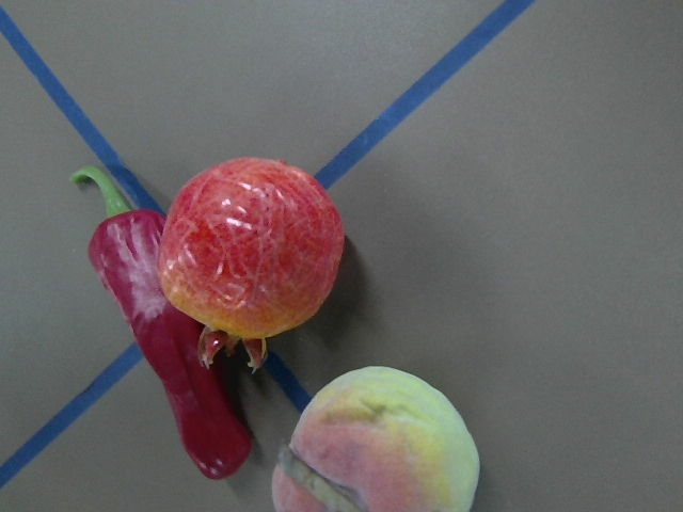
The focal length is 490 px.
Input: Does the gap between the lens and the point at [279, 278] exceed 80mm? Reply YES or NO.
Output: YES.
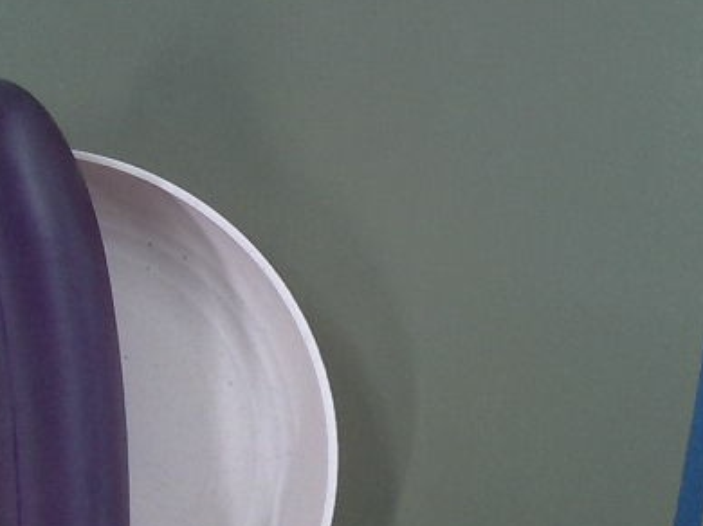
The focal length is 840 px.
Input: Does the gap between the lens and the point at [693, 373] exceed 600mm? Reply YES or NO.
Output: NO.
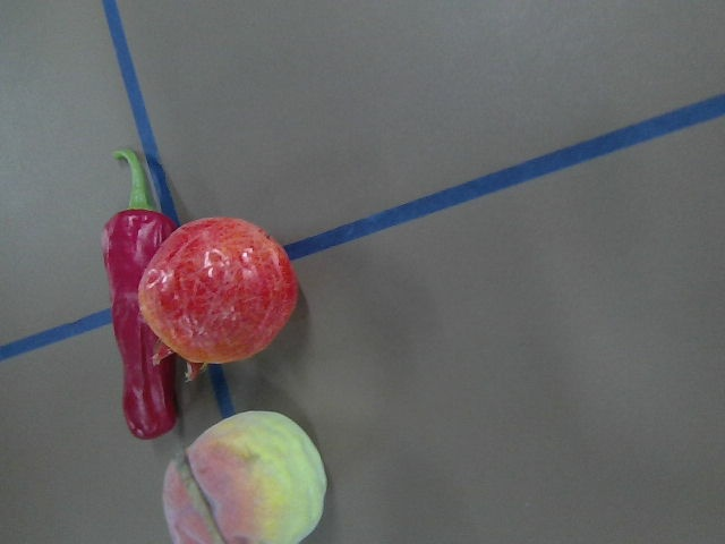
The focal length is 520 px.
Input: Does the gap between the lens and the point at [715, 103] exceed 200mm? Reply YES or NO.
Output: YES.
